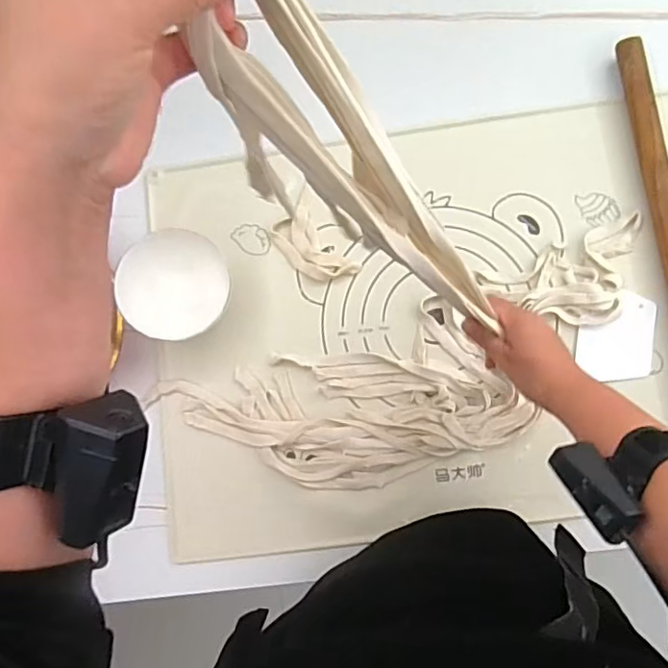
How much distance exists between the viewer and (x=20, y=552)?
0.913 feet

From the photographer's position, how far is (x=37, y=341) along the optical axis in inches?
10.20

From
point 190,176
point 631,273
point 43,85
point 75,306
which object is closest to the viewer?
point 43,85

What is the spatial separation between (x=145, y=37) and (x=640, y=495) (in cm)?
39.0

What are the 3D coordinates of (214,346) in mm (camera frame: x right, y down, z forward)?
(-145, 17, 745)

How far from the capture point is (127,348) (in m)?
0.729

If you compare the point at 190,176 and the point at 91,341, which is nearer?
the point at 91,341

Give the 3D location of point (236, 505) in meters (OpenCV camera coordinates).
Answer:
(-0.111, 0.201, 0.696)

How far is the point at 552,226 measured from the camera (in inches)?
27.64

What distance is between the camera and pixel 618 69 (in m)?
0.709

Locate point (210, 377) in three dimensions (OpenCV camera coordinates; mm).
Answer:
(-149, 54, 733)

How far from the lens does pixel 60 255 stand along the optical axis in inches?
10.01

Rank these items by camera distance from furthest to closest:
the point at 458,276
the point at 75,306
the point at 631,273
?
the point at 631,273, the point at 458,276, the point at 75,306

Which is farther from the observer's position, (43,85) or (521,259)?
(521,259)

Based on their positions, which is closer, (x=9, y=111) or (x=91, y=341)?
(x=9, y=111)

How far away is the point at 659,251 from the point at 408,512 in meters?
0.421

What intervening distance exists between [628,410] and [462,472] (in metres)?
0.246

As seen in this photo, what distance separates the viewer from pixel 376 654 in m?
0.584

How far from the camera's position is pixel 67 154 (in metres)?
0.234

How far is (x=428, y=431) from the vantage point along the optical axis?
667 millimetres

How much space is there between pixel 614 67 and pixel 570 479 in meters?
0.565

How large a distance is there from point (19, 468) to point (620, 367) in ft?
2.012

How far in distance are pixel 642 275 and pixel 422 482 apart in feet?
1.177
